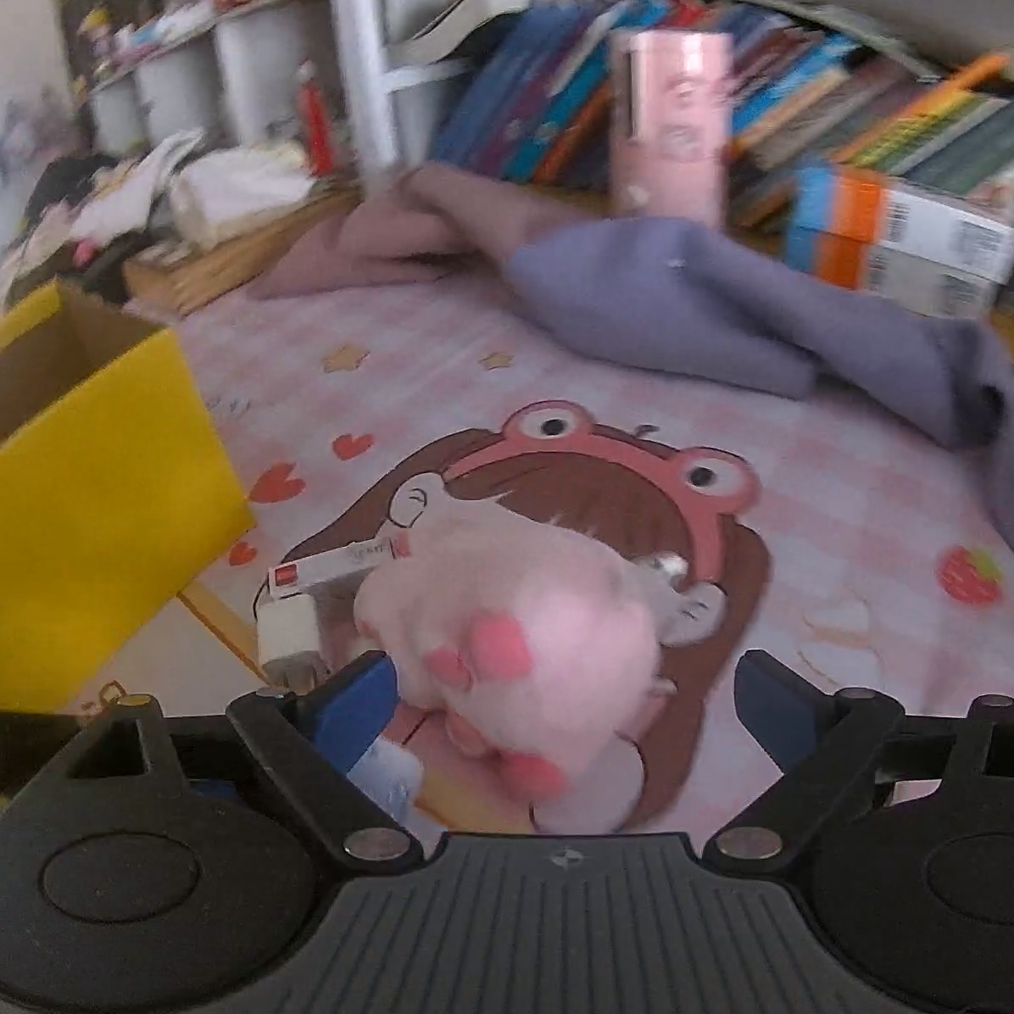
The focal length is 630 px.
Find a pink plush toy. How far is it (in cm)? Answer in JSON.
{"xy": [509, 624], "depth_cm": 16.4}
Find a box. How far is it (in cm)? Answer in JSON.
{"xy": [72, 486], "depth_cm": 20.1}
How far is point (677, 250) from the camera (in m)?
0.351
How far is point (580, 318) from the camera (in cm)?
36.4
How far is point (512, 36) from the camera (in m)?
0.451
